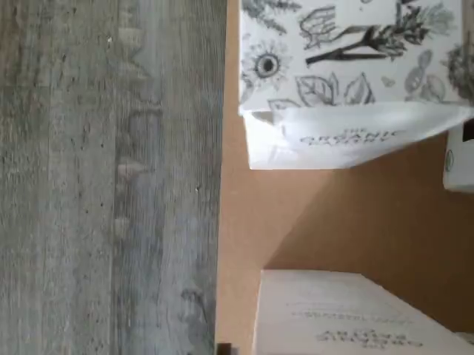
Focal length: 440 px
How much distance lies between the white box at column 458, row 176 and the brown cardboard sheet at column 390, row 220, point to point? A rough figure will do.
About 2 in
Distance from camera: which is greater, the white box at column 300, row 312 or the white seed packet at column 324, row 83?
The white box
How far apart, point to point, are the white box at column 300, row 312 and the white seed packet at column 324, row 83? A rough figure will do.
About 4 in
